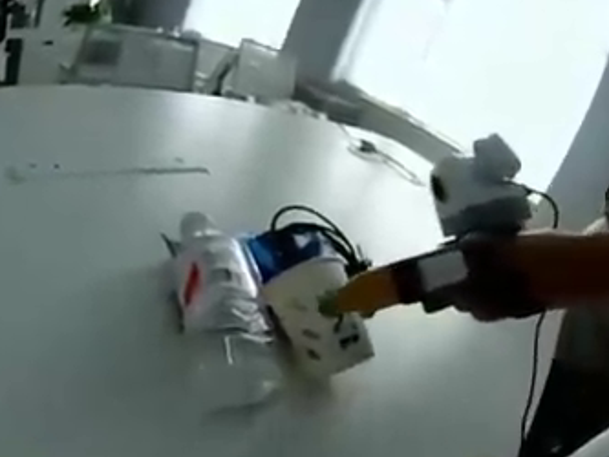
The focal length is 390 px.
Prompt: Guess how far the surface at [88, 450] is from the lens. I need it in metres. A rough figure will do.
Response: 0.16 m

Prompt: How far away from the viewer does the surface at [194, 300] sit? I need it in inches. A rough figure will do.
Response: 10 in

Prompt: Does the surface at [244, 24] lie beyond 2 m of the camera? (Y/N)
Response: Y

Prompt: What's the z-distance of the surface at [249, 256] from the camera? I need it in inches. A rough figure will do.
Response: 13 in

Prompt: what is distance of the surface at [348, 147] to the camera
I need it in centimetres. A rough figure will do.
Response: 124 cm

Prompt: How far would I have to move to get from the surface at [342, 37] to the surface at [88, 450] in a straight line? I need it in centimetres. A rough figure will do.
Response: 300 cm

